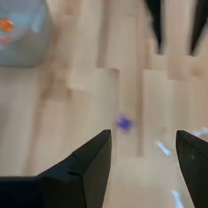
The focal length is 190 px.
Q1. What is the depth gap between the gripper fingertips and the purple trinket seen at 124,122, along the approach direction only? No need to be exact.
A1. 18 centimeters in the pointing direction.

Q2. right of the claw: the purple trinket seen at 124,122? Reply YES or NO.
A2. NO

